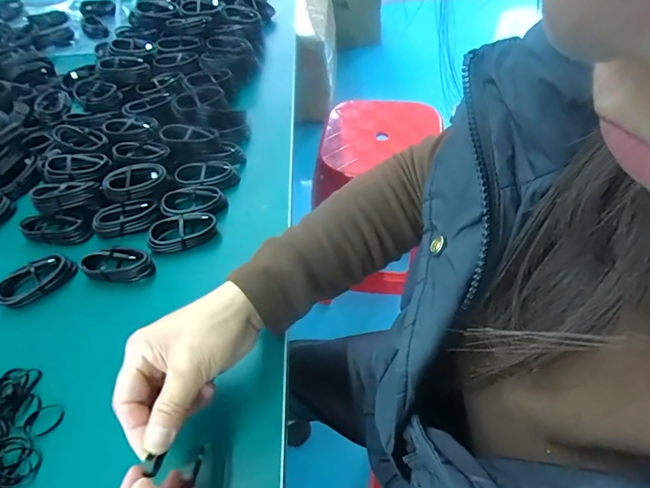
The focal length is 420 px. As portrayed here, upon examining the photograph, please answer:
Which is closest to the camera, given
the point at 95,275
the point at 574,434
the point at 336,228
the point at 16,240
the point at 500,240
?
the point at 574,434

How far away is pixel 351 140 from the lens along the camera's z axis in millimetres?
967

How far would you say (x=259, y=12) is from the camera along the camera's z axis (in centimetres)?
71.5

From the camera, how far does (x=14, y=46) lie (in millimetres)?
669

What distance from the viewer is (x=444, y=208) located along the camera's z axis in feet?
0.729

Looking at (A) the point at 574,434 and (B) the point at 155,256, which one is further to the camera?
(B) the point at 155,256

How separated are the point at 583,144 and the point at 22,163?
2.028ft

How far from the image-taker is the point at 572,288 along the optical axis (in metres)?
0.183

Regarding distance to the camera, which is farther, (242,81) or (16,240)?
(242,81)

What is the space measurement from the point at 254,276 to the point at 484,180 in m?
0.187

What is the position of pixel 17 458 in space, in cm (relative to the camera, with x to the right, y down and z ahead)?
(-24.5, 17.1, 33.1)

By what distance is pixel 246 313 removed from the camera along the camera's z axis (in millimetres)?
308

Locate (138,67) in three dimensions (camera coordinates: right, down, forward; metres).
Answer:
(-0.265, -0.250, 0.589)

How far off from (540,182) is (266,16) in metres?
0.692

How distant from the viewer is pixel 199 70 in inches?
24.18

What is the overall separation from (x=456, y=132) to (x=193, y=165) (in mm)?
377

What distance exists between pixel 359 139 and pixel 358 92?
3.257ft

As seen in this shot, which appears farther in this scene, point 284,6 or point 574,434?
point 284,6

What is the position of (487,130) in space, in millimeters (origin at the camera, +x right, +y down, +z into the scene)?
(79, -55, 202)

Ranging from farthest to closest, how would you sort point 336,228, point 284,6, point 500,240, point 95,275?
point 284,6, point 95,275, point 336,228, point 500,240

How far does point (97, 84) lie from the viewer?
0.584 metres

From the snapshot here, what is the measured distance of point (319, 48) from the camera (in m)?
1.530

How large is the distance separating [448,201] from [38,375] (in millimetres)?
388
